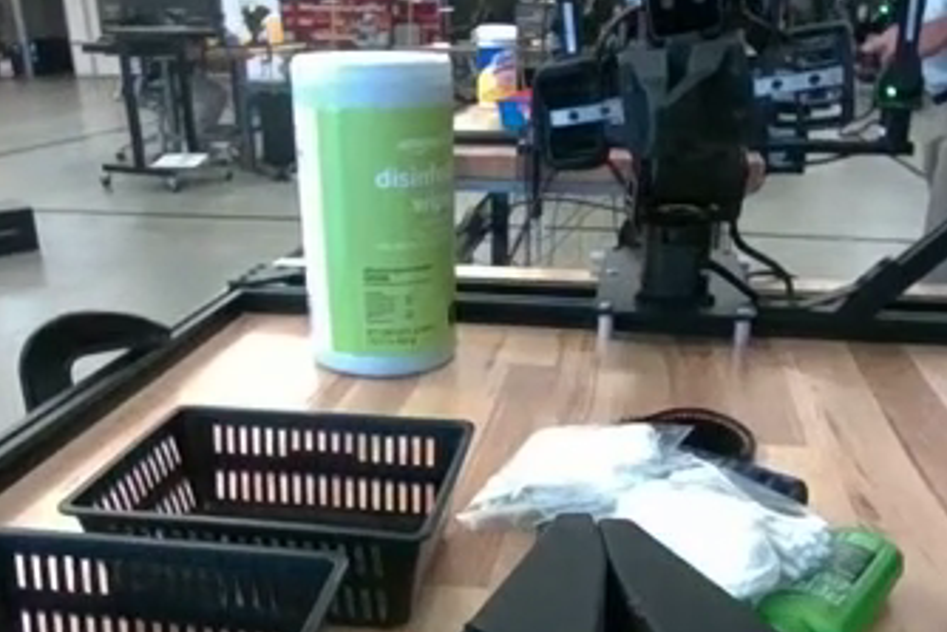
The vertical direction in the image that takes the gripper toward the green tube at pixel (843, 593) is down.
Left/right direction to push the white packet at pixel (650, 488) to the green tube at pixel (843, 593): right.
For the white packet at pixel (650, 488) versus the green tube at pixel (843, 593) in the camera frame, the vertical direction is up.
